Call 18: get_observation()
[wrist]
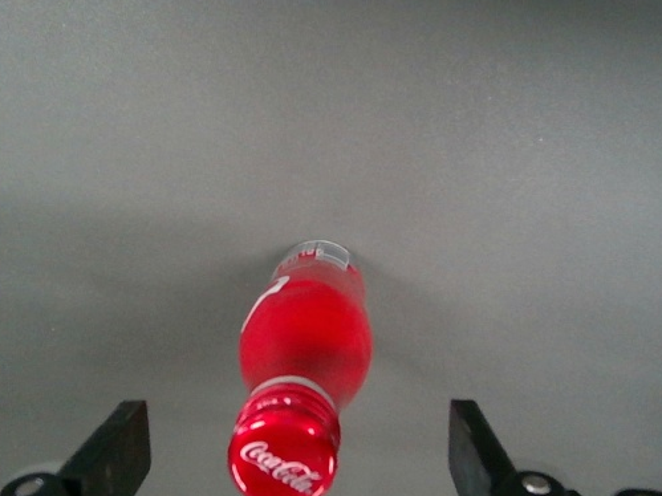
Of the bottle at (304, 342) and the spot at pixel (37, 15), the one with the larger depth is the spot at pixel (37, 15).
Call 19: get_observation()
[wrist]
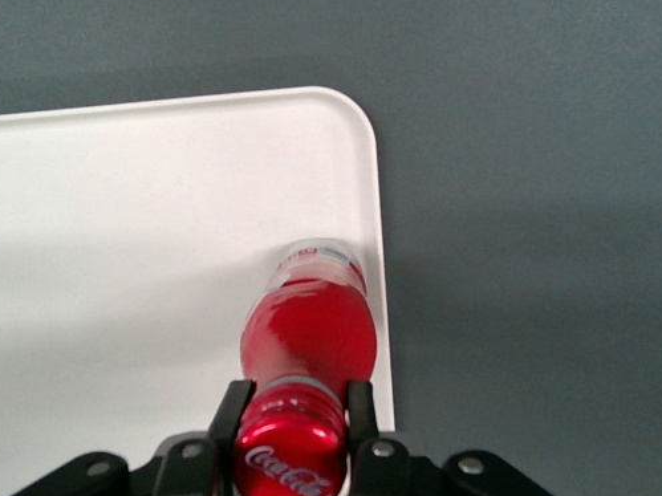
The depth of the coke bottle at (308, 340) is seventeen centimetres.
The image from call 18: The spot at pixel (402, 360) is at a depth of thirty-one centimetres.
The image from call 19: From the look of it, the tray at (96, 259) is thirty centimetres from the camera.
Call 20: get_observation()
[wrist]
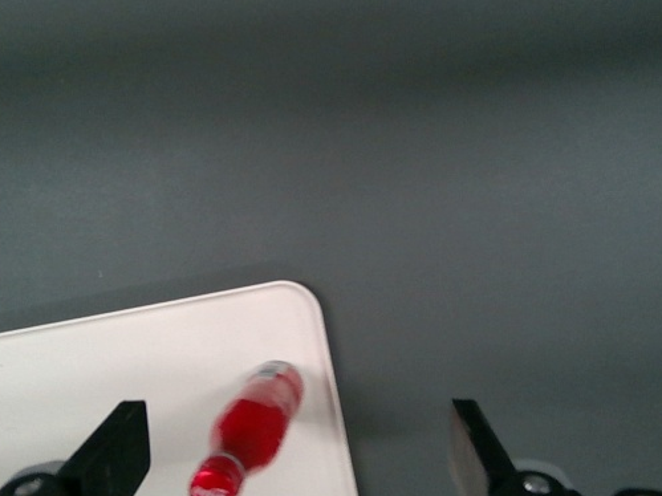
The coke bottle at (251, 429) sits thirty-one centimetres from the camera.
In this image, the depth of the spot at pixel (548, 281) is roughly forty-three centimetres.
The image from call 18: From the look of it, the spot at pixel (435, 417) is thirty-two centimetres from the camera.
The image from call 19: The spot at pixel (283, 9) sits twenty-seven centimetres from the camera.
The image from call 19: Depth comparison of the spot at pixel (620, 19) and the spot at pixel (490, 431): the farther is the spot at pixel (490, 431).
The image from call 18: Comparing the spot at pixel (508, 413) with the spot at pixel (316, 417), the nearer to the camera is the spot at pixel (316, 417).
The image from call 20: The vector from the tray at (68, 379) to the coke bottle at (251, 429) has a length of twenty-four centimetres.
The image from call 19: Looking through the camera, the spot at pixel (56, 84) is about twenty-seven centimetres away.
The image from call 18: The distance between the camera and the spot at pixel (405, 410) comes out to thirty-one centimetres.
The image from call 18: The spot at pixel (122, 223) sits twenty-nine centimetres from the camera.
